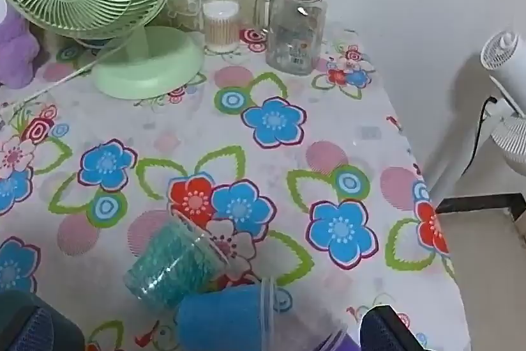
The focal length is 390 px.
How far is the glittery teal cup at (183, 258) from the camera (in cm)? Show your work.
Real size ≈ 8.2 cm
Edges: (144, 303), (206, 233)
Size in the image = √((206 - 144)² + (303 - 233)²) = 94 px
Depth = focal length × real size / size in the image = 390 × 8.2 / 94 = 34.0 cm
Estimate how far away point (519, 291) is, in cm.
102.5
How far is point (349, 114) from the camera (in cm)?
50.3
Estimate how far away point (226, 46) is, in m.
0.587
